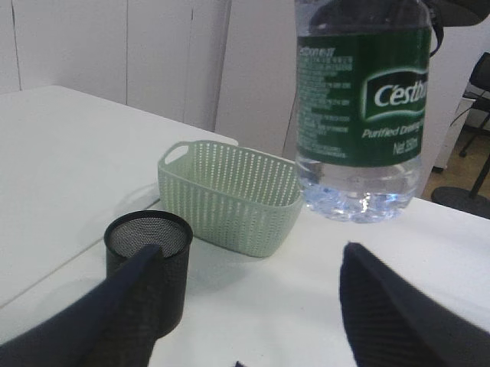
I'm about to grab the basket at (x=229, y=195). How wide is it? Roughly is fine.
8 inches
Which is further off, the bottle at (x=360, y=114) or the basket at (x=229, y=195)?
the basket
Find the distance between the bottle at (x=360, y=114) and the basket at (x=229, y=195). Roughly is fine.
13 inches
